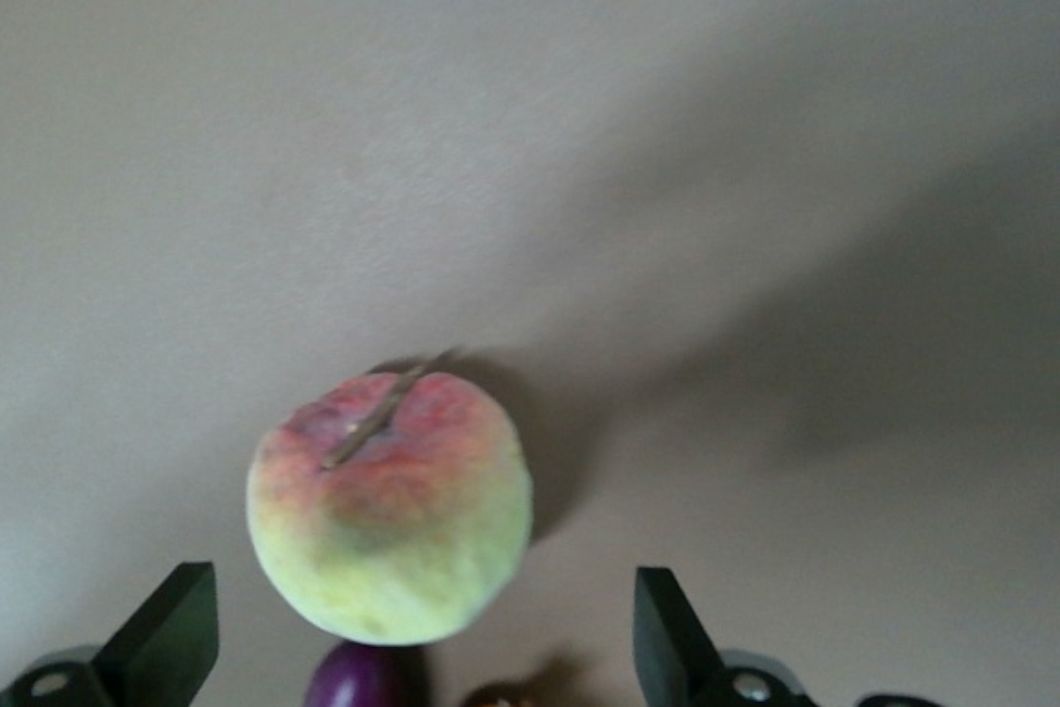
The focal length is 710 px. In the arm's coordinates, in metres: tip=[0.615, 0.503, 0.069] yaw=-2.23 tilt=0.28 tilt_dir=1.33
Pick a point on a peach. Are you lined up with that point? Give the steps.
Peach: at (389, 508)
Going straight down, the gripper lands at: (448, 552)
Error right in the image ~ -0.015 m
Error up in the image ~ 0.011 m
Image right, in the arm's axes = (cos(yaw), sin(yaw)) = (cos(-2.23), sin(-2.23)) = (-0.612, -0.790)
Image up, in the arm's axes = (-sin(yaw), cos(yaw)) = (0.790, -0.612)
Move = error right * image right + error up * image up = -0.015 * (-0.612, -0.790) + 0.011 * (0.790, -0.612) = (0.018, 0.005) m
New position = tip + move = (0.615, 0.503) + (0.018, 0.005) = (0.633, 0.508) m
Length of the move = sqrt(0.018**2 + 0.005**2) = 0.019 m
Lined up (within 0.02 m)? 0.019 < 0.02, so yes
